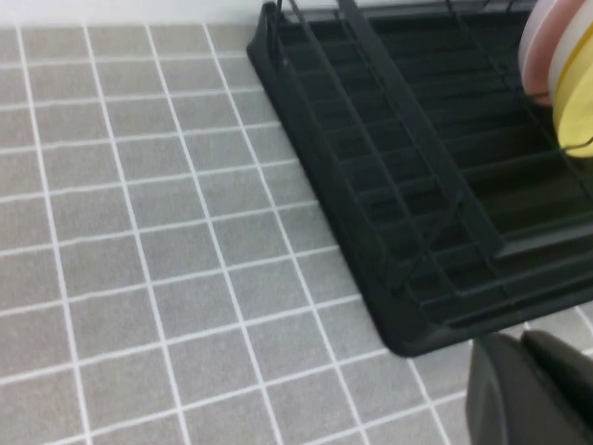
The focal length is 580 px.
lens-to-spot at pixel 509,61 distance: 548 mm
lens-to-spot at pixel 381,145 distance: 451 mm
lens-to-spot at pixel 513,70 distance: 542 mm
